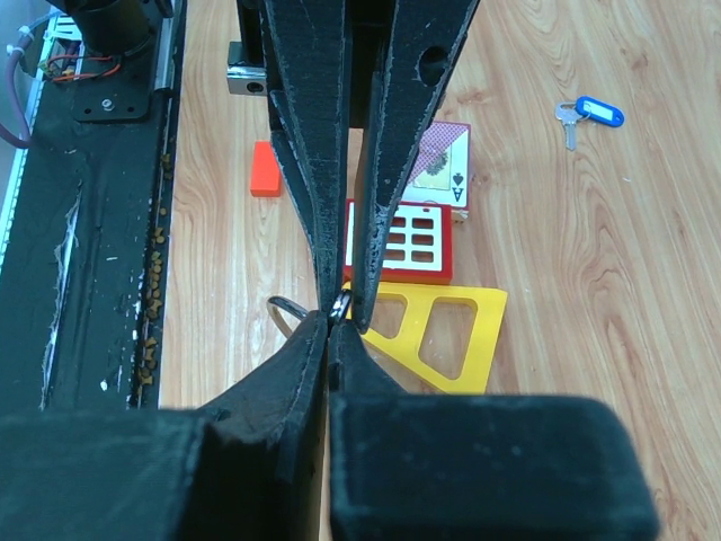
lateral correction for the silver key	right
